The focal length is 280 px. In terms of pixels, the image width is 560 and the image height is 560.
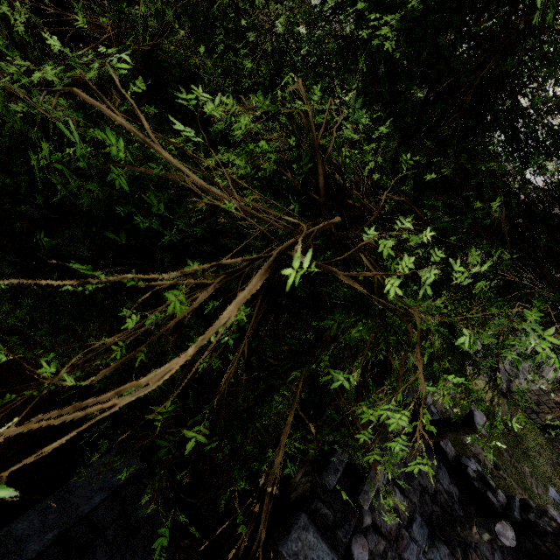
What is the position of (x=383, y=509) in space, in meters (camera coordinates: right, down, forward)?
(3.29, 7.29, 8.89)

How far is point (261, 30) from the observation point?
222 inches

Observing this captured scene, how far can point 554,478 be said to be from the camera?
17750 millimetres

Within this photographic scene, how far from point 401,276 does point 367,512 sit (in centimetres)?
939

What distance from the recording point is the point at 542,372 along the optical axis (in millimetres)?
25781

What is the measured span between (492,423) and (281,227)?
2.63m

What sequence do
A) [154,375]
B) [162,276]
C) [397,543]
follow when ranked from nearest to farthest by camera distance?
1. [154,375]
2. [162,276]
3. [397,543]

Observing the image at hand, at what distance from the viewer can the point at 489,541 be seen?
8.18 meters

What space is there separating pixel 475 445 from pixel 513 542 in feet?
29.1

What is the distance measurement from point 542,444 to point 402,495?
1710 cm

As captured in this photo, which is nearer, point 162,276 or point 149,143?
point 162,276

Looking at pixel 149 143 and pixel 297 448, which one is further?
pixel 297 448

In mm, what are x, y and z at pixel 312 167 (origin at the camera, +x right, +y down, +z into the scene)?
(234, -803, 2000)

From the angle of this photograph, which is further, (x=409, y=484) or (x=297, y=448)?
(x=409, y=484)

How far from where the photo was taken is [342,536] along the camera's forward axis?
3.54m

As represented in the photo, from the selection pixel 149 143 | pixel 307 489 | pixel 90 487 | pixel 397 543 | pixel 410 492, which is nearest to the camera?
pixel 149 143

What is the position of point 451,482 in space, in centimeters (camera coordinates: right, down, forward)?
(663, 785, 1085)

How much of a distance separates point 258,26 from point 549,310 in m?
7.13

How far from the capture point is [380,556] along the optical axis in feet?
26.5

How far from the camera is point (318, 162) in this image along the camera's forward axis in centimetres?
168

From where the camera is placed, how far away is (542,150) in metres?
4.07

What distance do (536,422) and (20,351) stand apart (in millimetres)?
28314

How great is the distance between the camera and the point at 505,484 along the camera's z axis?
15000 millimetres
